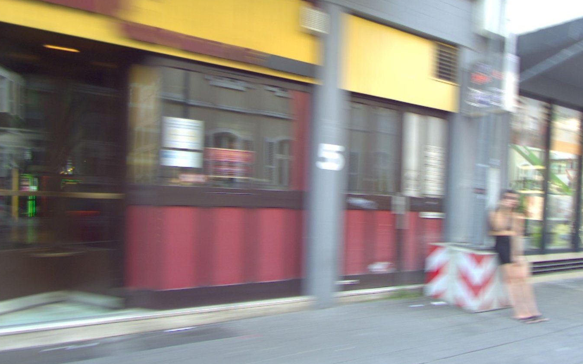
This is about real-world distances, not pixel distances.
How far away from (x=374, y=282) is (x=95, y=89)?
4442mm

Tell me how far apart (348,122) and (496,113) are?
9.40 ft

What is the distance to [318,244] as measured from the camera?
16.8 feet

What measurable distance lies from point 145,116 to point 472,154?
4.84 meters

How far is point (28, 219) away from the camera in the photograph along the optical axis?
70.2ft

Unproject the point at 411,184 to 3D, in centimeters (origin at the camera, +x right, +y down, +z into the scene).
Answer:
(173, 4, 609)

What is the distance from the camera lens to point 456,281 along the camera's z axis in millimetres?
5486

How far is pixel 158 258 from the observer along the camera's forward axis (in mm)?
4351

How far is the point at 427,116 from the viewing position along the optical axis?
6359mm

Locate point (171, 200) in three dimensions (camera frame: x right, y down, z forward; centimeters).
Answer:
(-123, 19, 438)

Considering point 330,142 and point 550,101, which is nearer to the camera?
point 330,142

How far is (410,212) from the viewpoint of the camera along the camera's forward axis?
6.16 m

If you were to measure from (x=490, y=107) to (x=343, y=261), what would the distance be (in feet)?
9.61

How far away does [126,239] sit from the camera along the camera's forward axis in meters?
4.41

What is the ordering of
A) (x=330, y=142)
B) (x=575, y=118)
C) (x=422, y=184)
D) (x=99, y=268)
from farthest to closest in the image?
(x=575, y=118) > (x=422, y=184) > (x=330, y=142) > (x=99, y=268)

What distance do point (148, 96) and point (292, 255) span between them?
2351 mm

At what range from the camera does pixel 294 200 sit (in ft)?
17.0

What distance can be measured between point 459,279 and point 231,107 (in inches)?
159

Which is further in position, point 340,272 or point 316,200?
point 340,272

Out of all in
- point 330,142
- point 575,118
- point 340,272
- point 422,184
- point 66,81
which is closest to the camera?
point 66,81

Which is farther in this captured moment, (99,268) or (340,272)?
(340,272)

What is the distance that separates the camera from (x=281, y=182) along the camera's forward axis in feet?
18.6

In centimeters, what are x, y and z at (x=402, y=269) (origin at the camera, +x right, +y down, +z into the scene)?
(161, 121, 604)
